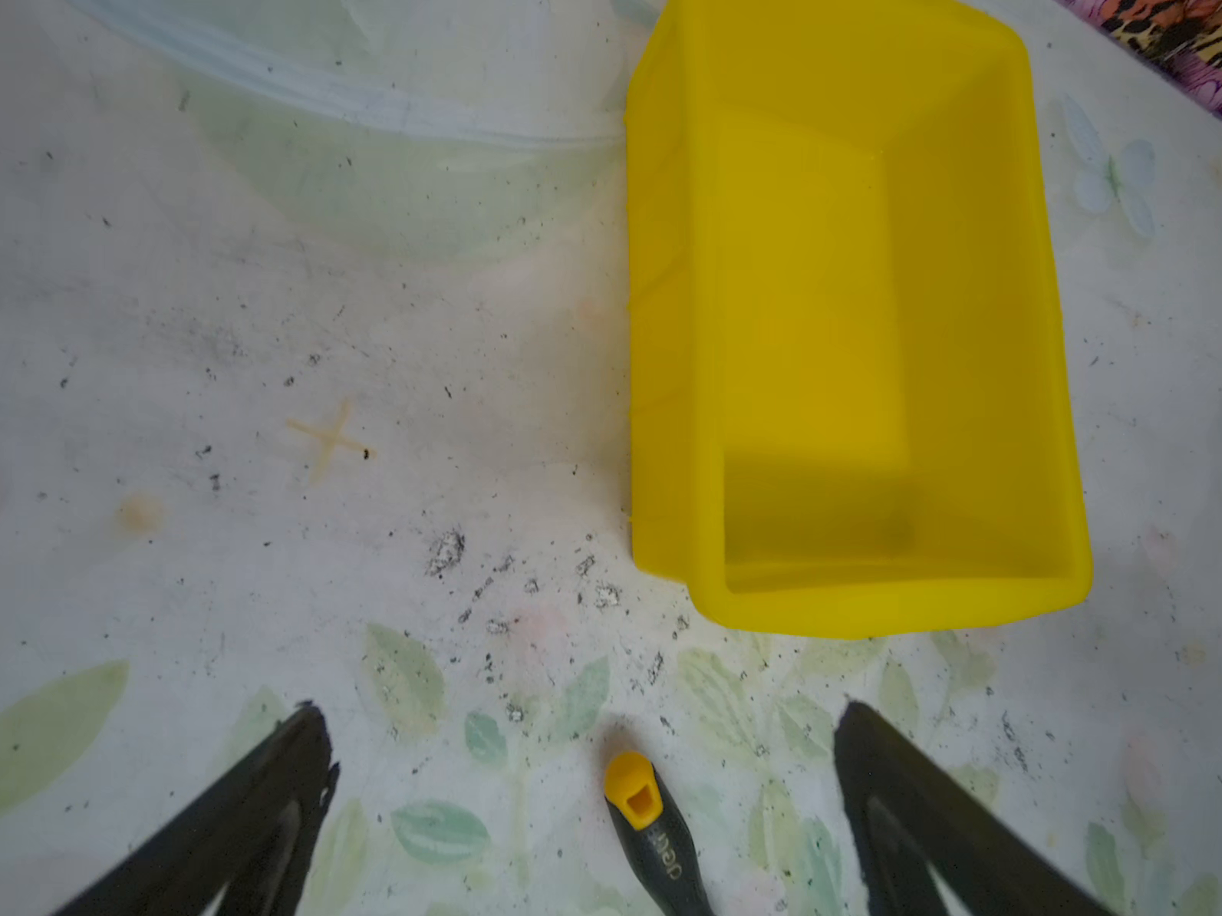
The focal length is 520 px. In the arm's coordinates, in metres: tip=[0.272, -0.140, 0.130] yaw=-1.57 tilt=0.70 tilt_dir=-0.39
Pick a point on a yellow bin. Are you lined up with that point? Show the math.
Yellow bin: at (858, 468)
Spot straight below the gripper: (490, 635)
Offset right in the image ≈ 0.185 m
Offset up in the image ≈ 0.068 m
Image right, in the arm's axes = (cos(yaw), sin(yaw)) = (cos(-1.57), sin(-1.57)) = (0.001, -1.000)
Image up, in the arm's axes = (-sin(yaw), cos(yaw)) = (1.000, 0.001)
Move = offset right × image right + offset up × image up = 0.185 × (0.001, -1.000) + 0.068 × (1.000, 0.001) = (0.068, -0.185) m
Goal = tip + move = (0.272, -0.140) + (0.068, -0.185) = (0.340, -0.325) m
Distance to move = √(0.068² + (-0.185)²) = 0.197 m
Lined up (within 0.02 m)? 0.197 ≥ 0.02, so no
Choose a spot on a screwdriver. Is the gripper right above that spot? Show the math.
Screwdriver: at (647, 819)
Spot straight below the gripper: (490, 635)
Offset right in the image ≈ 0.056 m
Offset up in the image ≈ -0.060 m
Image right, in the arm's axes = (cos(yaw), sin(yaw)) = (cos(-1.57), sin(-1.57)) = (0.001, -1.000)
Image up, in the arm's axes = (-sin(yaw), cos(yaw)) = (1.000, 0.001)
Move = offset right × image right + offset up × image up = 0.056 × (0.001, -1.000) + (-0.060) × (1.000, 0.001) = (-0.060, -0.056) m
Goal = tip + move = (0.272, -0.140) + (-0.060, -0.056) = (0.212, -0.196) m
Distance to move = √((-0.060)² + (-0.056)²) = 0.082 m
Lined up (within 0.02 m)? 0.082 ≥ 0.02, so no
